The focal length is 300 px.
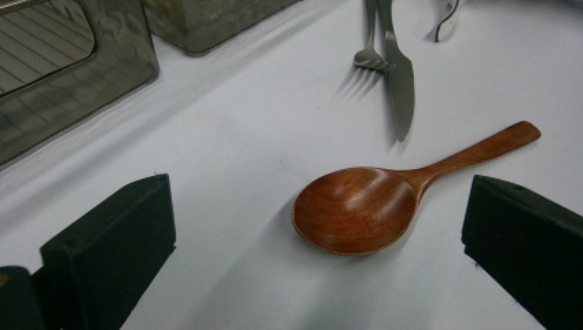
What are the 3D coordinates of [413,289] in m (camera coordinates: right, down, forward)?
(0.055, 0.056, 0.133)

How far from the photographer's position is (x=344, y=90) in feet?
0.699

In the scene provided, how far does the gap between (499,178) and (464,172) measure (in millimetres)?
23

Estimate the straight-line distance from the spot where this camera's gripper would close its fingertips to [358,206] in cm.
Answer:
3.2

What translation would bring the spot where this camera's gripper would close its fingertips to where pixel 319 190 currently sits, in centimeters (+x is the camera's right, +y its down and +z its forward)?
(0.3, 0.4, 2.3)

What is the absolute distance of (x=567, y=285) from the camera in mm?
62

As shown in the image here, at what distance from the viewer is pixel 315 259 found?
13.6cm

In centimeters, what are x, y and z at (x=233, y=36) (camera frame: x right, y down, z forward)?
(-4.5, -9.8, 22.8)

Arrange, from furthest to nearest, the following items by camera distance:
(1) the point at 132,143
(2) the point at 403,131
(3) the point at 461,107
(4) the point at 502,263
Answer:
(3) the point at 461,107
(2) the point at 403,131
(1) the point at 132,143
(4) the point at 502,263

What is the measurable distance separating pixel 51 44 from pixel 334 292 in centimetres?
23.3

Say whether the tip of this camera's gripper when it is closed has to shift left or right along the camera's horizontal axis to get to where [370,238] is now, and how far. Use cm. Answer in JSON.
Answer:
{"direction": "right", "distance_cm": 2.5}

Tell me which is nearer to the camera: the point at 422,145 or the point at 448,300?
the point at 448,300

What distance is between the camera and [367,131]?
19.1 cm

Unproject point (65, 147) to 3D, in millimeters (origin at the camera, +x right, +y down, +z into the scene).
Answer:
(-118, -9, 154)

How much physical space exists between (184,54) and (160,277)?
0.514 ft

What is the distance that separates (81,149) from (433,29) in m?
0.309

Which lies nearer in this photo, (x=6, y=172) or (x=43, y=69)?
(x=6, y=172)

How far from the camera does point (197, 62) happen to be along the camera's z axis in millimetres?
210

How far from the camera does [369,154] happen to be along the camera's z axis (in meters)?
0.179

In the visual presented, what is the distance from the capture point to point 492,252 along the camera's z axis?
78 millimetres

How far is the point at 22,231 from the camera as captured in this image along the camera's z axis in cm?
12.6

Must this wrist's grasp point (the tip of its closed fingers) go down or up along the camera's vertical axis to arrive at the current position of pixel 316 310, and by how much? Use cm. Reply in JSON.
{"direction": "down", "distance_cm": 5.3}

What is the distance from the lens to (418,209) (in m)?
0.160

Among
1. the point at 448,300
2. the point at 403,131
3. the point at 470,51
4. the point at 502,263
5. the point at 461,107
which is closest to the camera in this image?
the point at 502,263

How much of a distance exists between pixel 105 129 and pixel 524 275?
0.190 meters

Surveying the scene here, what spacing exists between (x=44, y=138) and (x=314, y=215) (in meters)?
0.140

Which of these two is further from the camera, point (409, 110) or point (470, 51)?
point (470, 51)
